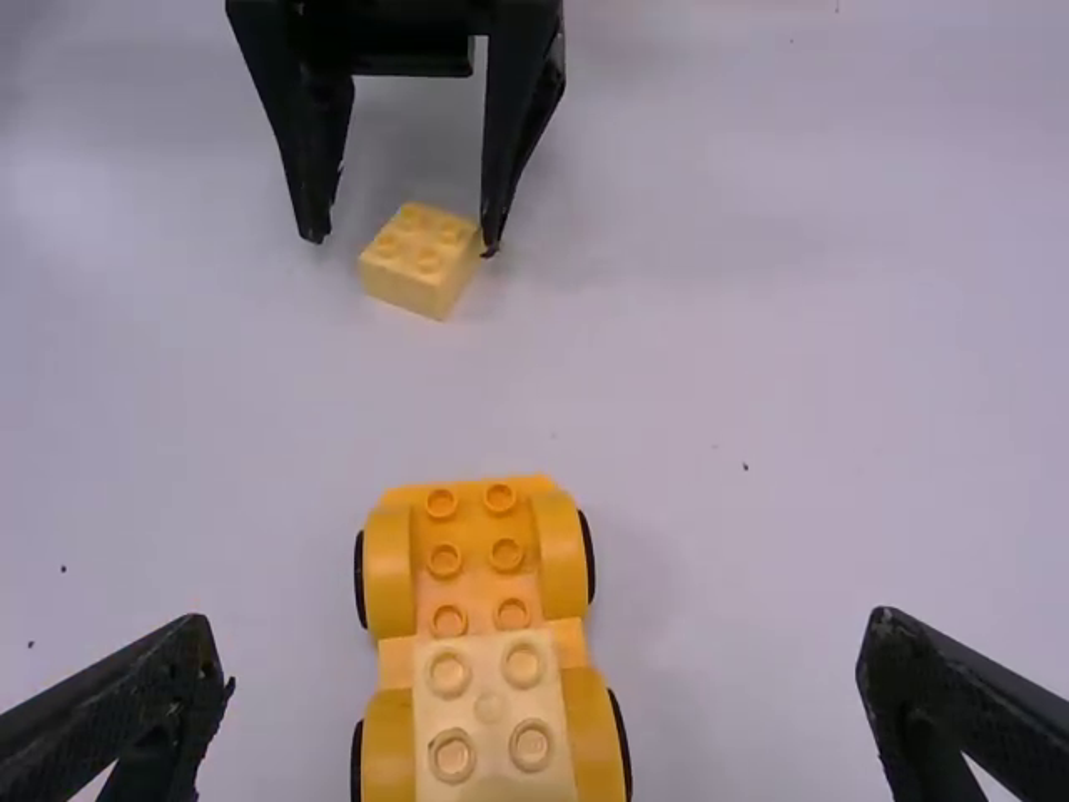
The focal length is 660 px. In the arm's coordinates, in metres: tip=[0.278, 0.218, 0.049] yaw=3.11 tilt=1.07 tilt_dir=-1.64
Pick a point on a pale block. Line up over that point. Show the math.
Pale block: pixel (486, 719)
Where the gripper would land: (524, 713)
Error right in the image ≈ -0.007 m
Error up in the image ≈ -0.001 m
Image right, in the arm's axes = (cos(yaw), sin(yaw)) = (cos(3.11), sin(3.11)) = (-1.000, 0.032)
Image up, in the arm's axes = (-sin(yaw), cos(yaw)) = (-0.032, -1.000)
Move = error right * image right + error up * image up = -0.007 * (-1.000, 0.032) + (-0.001) * (-0.032, -1.000) = (0.007, 0.001) m
Goal = tip + move = (0.278, 0.218) + (0.007, 0.001) = (0.285, 0.219) m
Length of the move = sqrt(0.007^2 + 0.001^2) = 0.007 m
Lined up before the move (within 0.02 m)? 0.007 < 0.02, so yes
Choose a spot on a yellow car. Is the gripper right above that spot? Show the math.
Yellow car: pixel (476, 578)
Where the gripper would land: (524, 713)
Error right in the image ≈ -0.011 m
Error up in the image ≈ 0.035 m
Image right, in the arm's axes = (cos(yaw), sin(yaw)) = (cos(3.11), sin(3.11)) = (-1.000, 0.032)
Image up, in the arm's axes = (-sin(yaw), cos(yaw)) = (-0.032, -1.000)
Move = error right * image right + error up * image up = -0.011 * (-1.000, 0.032) + 0.035 * (-0.032, -1.000) = (0.010, -0.035) m
Goal = tip + move = (0.278, 0.218) + (0.010, -0.035) = (0.288, 0.183) m
Length of the move = sqrt(0.010^2 + (-0.035)^2) = 0.036 m
Lined up (within 0.02 m)? 0.036 >= 0.02, so no
